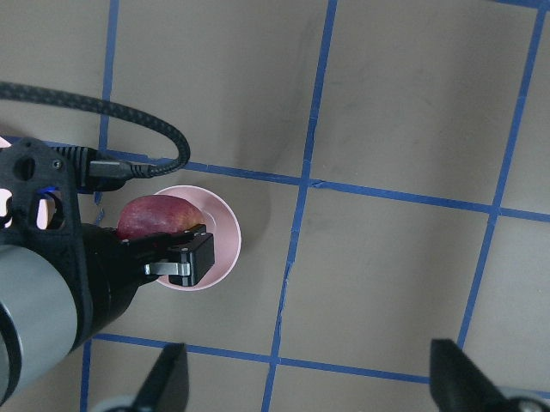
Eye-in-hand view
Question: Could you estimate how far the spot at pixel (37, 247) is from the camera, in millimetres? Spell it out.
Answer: two hundred twenty-one millimetres

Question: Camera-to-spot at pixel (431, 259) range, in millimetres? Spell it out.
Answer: four hundred ninety-four millimetres

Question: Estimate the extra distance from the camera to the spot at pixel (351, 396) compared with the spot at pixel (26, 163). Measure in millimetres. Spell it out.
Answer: three hundred eight millimetres

